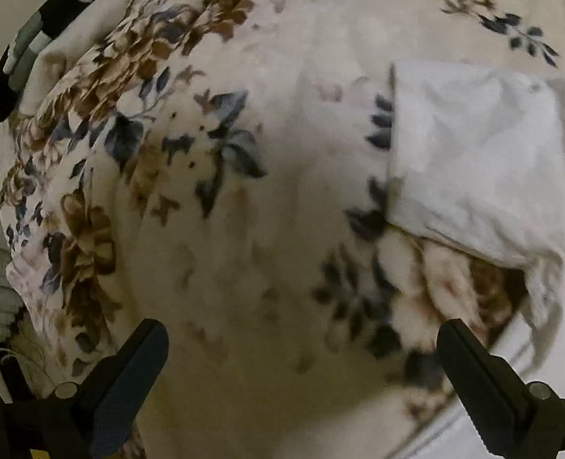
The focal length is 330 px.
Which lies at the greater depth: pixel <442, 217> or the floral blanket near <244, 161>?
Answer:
the floral blanket near <244, 161>
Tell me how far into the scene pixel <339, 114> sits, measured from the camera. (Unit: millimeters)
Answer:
approximately 215 mm
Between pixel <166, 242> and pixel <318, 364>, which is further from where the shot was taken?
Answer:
pixel <166, 242>
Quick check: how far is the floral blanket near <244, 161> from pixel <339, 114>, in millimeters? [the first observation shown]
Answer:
approximately 74 mm
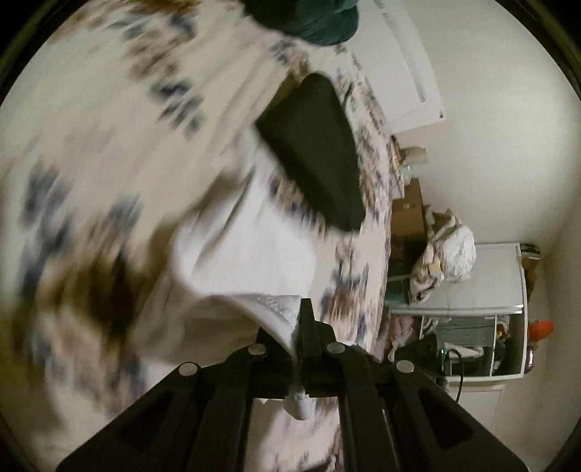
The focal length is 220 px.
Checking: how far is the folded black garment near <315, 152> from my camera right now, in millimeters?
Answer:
approximately 344 mm
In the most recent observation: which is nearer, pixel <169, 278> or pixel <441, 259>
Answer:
pixel <169, 278>
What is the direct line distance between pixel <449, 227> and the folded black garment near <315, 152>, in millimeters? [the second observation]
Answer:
approximately 1867 mm
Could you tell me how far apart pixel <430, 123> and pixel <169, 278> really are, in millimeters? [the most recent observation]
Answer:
approximately 1844 mm
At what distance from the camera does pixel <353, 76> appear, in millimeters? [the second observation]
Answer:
approximately 804 mm
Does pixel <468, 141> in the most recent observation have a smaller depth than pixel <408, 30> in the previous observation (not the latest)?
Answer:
no
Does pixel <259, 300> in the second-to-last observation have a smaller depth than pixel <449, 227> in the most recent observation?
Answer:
yes
